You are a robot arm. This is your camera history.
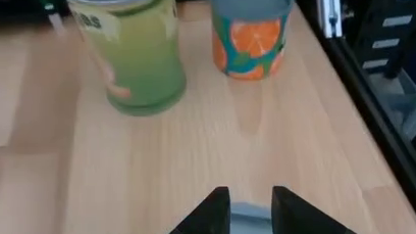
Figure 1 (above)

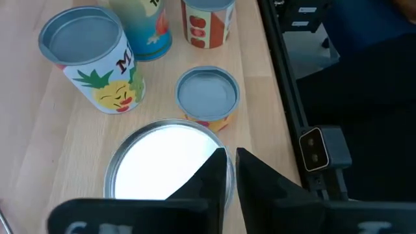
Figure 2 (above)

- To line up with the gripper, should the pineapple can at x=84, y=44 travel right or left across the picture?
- Right.
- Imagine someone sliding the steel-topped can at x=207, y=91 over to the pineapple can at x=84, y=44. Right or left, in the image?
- Left.
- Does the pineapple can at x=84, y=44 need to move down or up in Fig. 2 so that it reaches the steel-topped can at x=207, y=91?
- Down.
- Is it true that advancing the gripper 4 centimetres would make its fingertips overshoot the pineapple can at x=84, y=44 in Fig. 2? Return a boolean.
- False
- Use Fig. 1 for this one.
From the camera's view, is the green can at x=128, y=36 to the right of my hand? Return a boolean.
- False
